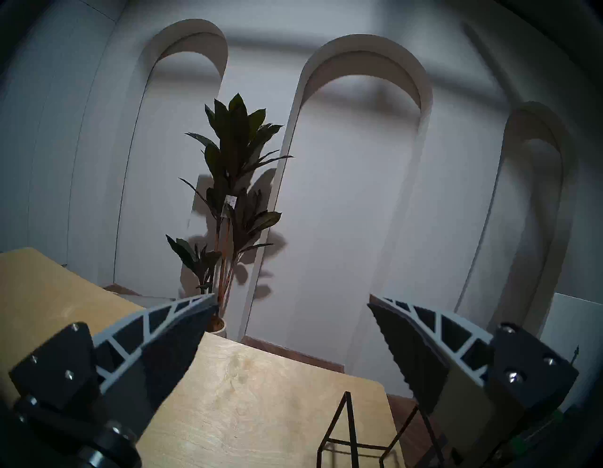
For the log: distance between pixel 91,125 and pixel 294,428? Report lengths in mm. 2350
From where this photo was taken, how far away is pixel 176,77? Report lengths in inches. 62.2
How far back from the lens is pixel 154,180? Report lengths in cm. 168.8
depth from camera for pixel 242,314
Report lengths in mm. 1511
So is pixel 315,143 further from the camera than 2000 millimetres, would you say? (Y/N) N
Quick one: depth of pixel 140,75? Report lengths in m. 1.509
